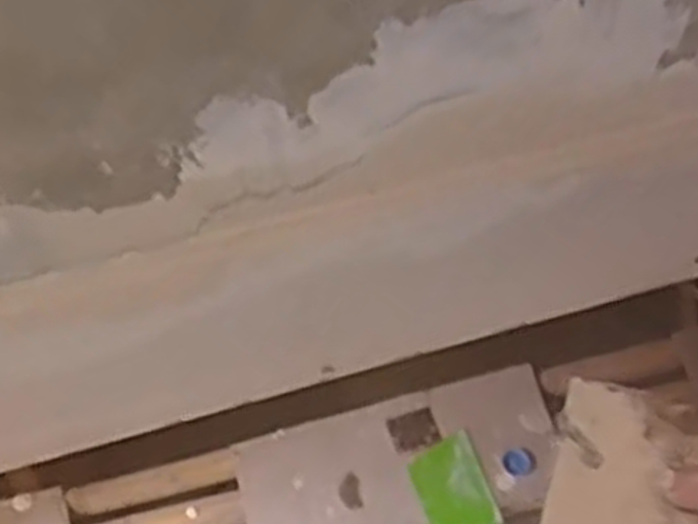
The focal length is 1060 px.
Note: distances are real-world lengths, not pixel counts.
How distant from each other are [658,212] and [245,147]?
236 mm

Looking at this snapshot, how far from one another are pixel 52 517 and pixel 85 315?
2182 millimetres

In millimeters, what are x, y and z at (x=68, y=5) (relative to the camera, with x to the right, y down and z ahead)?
(-86, -79, 330)

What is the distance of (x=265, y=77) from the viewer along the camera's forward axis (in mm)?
377

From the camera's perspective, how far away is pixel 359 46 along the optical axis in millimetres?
379

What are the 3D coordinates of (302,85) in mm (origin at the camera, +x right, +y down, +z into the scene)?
(-17, -64, 386)

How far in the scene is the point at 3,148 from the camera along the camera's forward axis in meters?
0.371

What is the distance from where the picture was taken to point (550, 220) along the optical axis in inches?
19.95

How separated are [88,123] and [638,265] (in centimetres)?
31.9

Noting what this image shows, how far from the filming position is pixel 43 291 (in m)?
0.442

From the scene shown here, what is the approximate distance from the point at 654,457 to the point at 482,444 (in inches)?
83.17

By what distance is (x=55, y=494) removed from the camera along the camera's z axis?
2489 millimetres

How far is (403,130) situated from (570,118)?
75 millimetres

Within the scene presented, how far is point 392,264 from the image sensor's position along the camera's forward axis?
500 mm

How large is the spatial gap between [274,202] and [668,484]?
0.232 meters

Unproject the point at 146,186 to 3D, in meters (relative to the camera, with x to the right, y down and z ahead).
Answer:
(-0.077, -0.028, 0.404)

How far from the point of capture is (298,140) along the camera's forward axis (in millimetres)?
408

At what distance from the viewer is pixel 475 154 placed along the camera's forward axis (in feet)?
1.456
